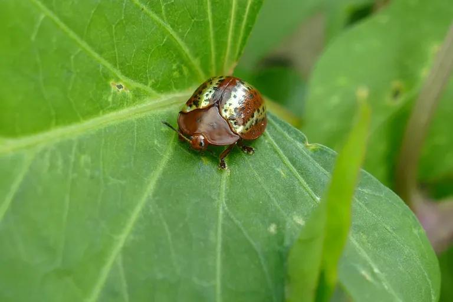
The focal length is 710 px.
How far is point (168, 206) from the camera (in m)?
0.071
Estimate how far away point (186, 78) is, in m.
0.083
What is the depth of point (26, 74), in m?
0.066
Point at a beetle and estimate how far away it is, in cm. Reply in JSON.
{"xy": [222, 116], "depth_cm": 8.5}
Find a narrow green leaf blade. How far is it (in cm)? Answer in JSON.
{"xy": [341, 200], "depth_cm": 6.1}
